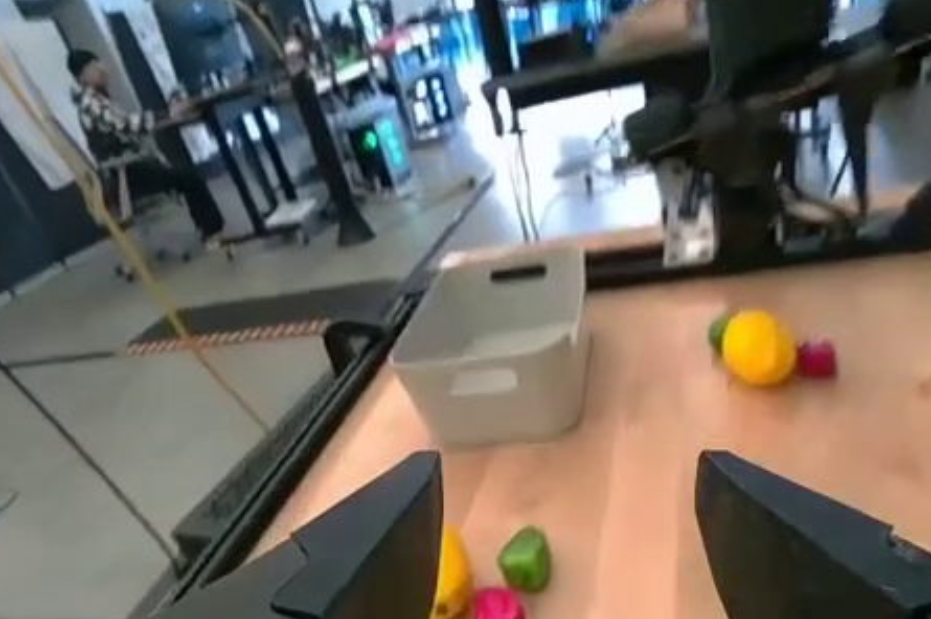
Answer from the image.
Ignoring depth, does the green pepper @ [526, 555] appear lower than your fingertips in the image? yes
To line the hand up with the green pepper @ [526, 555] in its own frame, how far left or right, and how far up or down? left by 0.5 cm, down by 17.6 cm
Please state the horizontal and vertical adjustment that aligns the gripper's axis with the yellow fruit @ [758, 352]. right by 16.5 cm, down by 9.9 cm
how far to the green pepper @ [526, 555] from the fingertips approximately 29.4 cm
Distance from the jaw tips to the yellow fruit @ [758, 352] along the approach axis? approximately 37.6 cm
